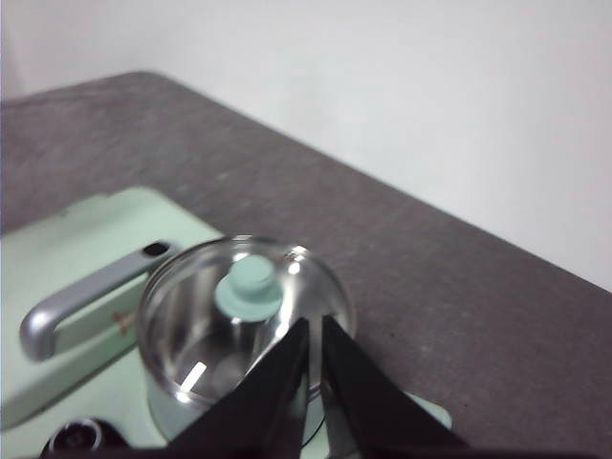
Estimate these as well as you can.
With respect to the gripper tips, the lateral displacement of the lid at (220, 303) is 0.066 m to the left.
Along the gripper's pointing direction, the lid at (220, 303) lies ahead of the fingertips by 0.161 m.
